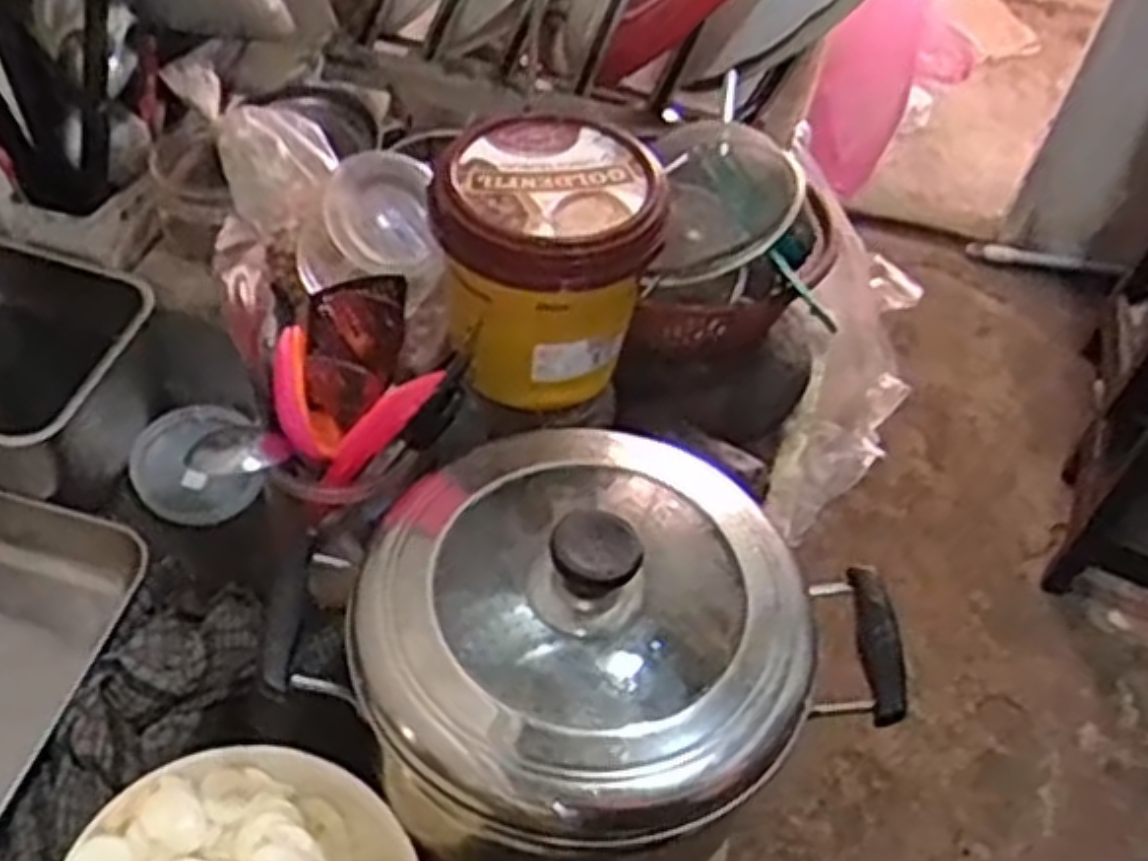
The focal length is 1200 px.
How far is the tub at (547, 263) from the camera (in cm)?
68.7
